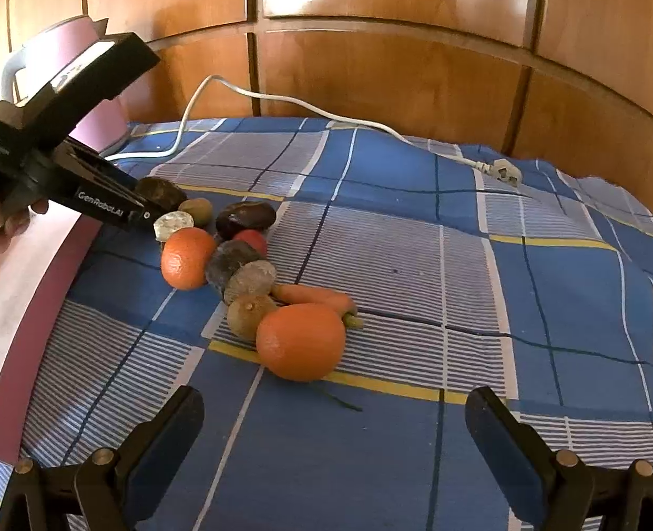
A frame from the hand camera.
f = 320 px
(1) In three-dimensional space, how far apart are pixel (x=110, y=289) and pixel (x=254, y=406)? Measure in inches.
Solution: 5.5 inches
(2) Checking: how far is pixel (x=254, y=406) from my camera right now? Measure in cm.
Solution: 13.9 centimeters
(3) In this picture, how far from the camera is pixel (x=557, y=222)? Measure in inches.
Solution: 9.0 inches
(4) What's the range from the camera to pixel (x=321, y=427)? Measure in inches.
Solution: 5.2 inches
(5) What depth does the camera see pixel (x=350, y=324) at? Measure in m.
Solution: 0.165 meters
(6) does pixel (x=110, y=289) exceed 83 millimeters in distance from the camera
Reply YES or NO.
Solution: YES
